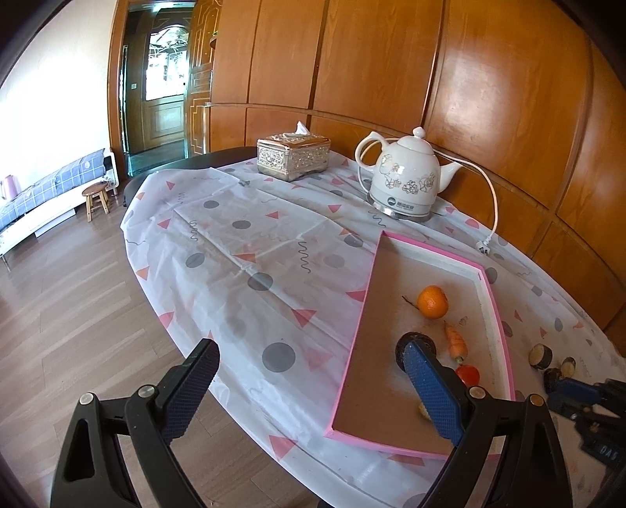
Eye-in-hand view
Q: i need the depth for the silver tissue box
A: I'd estimate 517 millimetres.
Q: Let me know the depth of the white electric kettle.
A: Estimated at 424 millimetres.
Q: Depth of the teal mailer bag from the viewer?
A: I can't answer that: there isn't a teal mailer bag in the photo.
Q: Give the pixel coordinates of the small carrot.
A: 456,343
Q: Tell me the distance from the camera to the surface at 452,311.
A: The camera is 281 millimetres from the surface at 452,311.
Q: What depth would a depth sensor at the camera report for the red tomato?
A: It's about 185 millimetres away.
